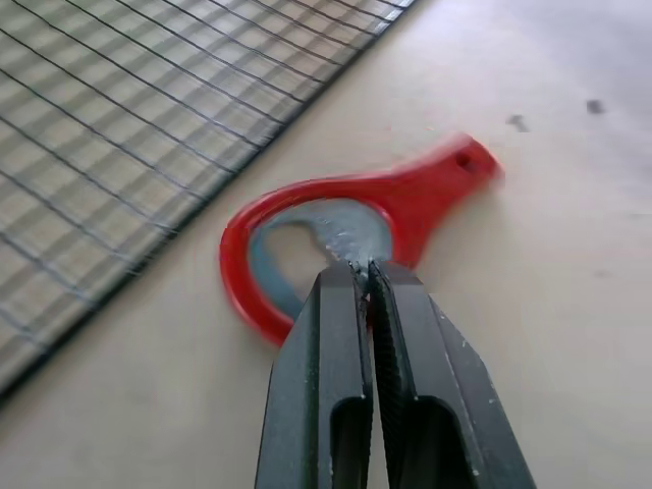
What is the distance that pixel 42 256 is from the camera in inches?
3.96

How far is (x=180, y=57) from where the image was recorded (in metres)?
0.14

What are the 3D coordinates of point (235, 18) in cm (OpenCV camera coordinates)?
(-3.7, -9.0, 15.8)

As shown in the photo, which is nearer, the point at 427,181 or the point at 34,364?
the point at 34,364

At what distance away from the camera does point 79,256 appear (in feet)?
0.33

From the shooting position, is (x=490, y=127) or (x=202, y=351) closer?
(x=202, y=351)

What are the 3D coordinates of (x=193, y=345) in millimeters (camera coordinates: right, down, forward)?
(-32, 24, 94)

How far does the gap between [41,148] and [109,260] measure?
4.6cm

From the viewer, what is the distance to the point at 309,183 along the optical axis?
0.12 meters

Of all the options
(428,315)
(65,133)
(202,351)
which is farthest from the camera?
(65,133)

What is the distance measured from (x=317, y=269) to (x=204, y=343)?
34 mm

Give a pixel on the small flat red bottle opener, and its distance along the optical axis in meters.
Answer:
[346, 219], 0.114 meters

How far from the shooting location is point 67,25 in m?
0.14

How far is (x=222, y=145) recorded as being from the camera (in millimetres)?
125

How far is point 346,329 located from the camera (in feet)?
0.23

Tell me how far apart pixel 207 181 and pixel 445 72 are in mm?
101

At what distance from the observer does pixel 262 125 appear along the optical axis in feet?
0.43

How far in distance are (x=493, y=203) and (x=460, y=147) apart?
21 millimetres
